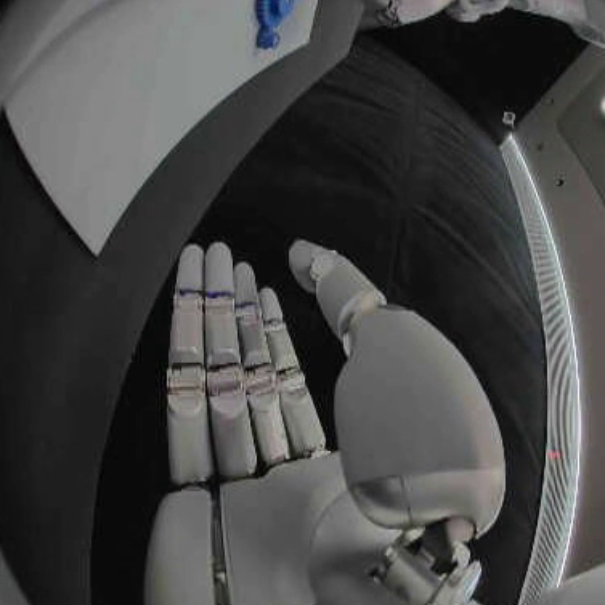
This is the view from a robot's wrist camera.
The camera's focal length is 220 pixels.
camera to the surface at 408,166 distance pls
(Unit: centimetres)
The depth is 101.7 cm.
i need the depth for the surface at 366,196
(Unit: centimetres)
87.6 cm from the camera.
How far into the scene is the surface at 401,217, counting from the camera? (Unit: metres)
About 0.876 m from the camera.
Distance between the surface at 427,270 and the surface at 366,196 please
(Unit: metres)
They're about 0.366 m apart.
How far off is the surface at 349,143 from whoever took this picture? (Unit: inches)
Estimated at 38.6 in.
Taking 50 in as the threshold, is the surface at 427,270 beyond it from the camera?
no
